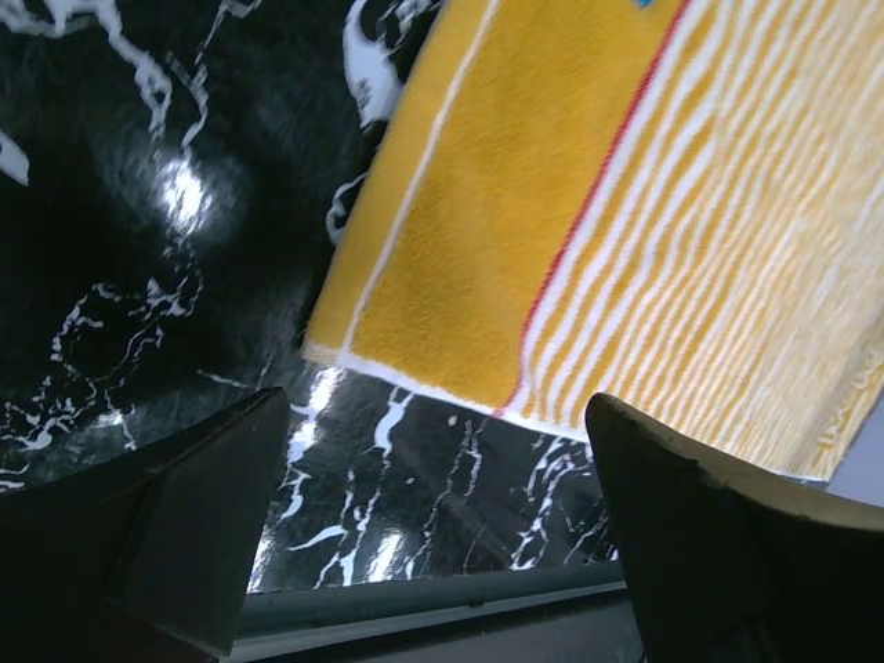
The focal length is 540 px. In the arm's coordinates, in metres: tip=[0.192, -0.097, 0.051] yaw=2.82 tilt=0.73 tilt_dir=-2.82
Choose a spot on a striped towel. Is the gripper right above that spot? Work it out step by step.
Striped towel: at (622, 199)
Where the gripper would land: (369, 351)
Gap right in the picture ~ 0.120 m
Gap up in the picture ~ 0.037 m
Picture right, in the arm's axes = (cos(yaw), sin(yaw)) = (cos(2.82), sin(2.82)) = (-0.949, 0.316)
Picture up, in the arm's axes = (-sin(yaw), cos(yaw)) = (-0.316, -0.949)
Move = gap right * picture right + gap up * picture up = 0.120 * (-0.949, 0.316) + 0.037 * (-0.316, -0.949) = (-0.126, 0.003) m
Goal = tip + move = (0.192, -0.097) + (-0.126, 0.003) = (0.066, -0.094) m
Length of the move = sqrt((-0.126)**2 + 0.003**2) = 0.126 m
Lined up (within 0.02 m)? 0.126 >= 0.02, so no
